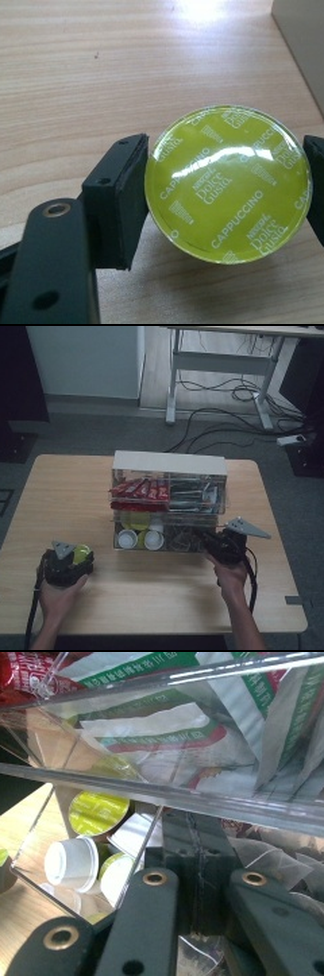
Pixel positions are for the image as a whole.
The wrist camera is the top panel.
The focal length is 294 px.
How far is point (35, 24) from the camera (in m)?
0.210
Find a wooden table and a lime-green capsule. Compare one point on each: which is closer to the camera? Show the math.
Wooden table: pixel (22, 86), depth ≈ 17.6 cm
Lime-green capsule: pixel (227, 184), depth ≈ 8.3 cm
Comparison: 8.3 < 17.6
Closer to the camera: lime-green capsule
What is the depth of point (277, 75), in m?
0.197
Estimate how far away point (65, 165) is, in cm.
14.9
